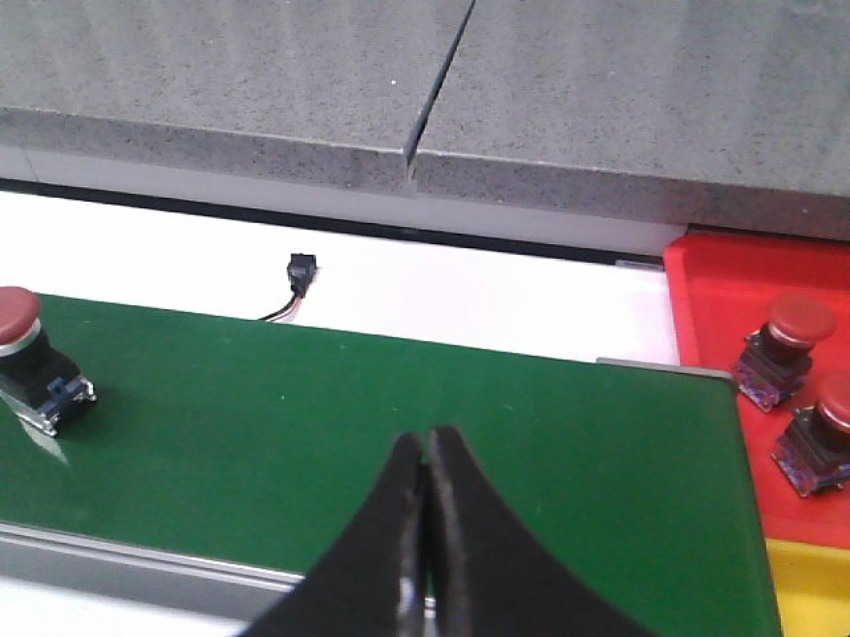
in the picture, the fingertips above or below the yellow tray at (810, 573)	above
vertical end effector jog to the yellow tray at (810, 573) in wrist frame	18.2 cm down
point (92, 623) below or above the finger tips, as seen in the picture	below
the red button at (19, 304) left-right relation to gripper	left
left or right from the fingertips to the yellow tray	right
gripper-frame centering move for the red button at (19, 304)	19.5 cm left, 4.0 cm down
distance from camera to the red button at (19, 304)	31.3 cm
